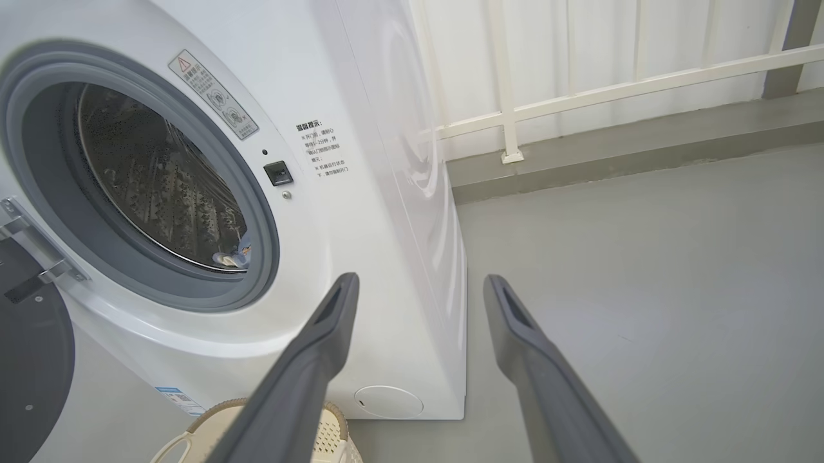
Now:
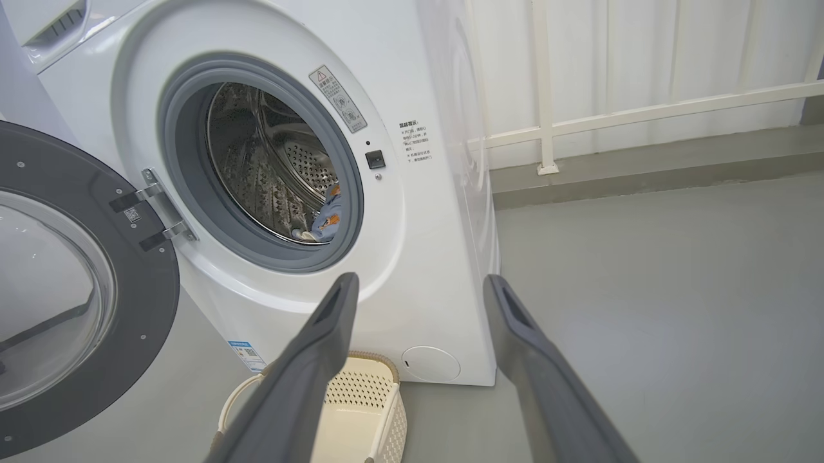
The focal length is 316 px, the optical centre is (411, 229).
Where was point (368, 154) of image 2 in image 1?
[268, 167]
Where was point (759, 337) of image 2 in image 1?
[744, 337]
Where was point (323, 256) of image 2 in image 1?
[242, 291]
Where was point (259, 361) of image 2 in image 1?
[195, 405]
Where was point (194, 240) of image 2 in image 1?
[85, 280]
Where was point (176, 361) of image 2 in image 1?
[110, 404]
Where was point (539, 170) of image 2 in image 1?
[504, 158]
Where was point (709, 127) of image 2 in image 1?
[674, 104]
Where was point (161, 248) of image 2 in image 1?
[37, 297]
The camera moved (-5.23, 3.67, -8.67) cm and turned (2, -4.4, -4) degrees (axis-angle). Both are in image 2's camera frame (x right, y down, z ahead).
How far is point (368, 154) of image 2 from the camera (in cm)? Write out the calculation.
Match in image 1: (268, 167)
Lens distortion: small
Corrected for the turn = (268, 167) rotated by (-2, 4.4, 4) degrees = (301, 171)
Disparity in x = 301 - 368 = -67 px
Pixels from centre = 301 - 411 = -110 px
Depth = (focal length * move right - pixels from centre * move ahead) / disparity = (316 * (-5.23) - (-110) * (-8.67)) / (-67) = (-1652.68 - 953.7) / (-67) = -2606.38 / (-67) = 38.9 cm
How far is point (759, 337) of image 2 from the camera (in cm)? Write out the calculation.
Match in image 1: (744, 337)
Lens distortion: too large to triangulate
Depth: about 50.0 cm
